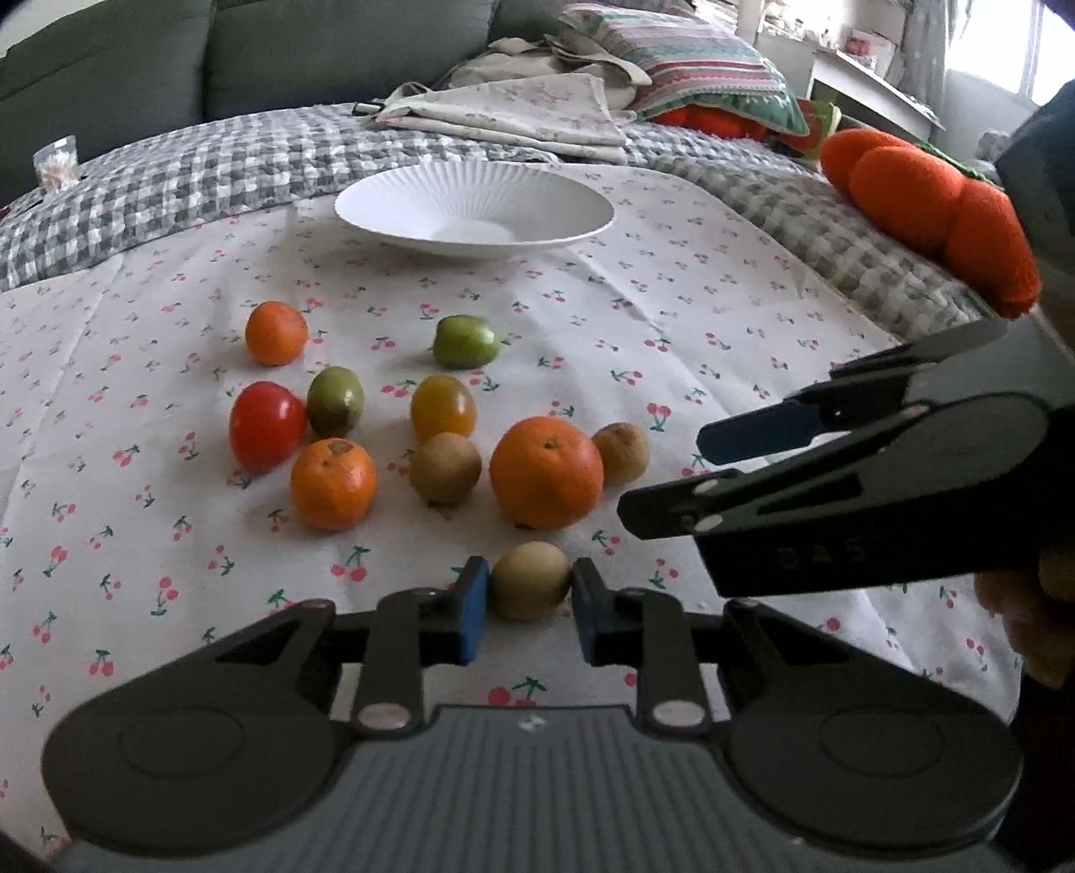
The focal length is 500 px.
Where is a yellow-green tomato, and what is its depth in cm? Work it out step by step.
Position in the image: (444, 407)
Opposite edges: (410, 412), (474, 401)
Size in the image = √((474 - 410)² + (412 - 401)²) = 65 px
Real size ≈ 2.8 cm
Distance from the camera = focal length · real size / size in the image = 500 · 2.8 / 65 = 21.5 cm
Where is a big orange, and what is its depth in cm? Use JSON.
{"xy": [546, 471], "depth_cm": 17.4}
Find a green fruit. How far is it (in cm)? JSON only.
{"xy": [334, 400], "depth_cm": 20.6}
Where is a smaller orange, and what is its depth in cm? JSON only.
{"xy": [333, 484], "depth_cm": 17.1}
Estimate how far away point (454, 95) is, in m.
0.596
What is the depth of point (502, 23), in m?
0.765
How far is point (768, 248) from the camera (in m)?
0.394
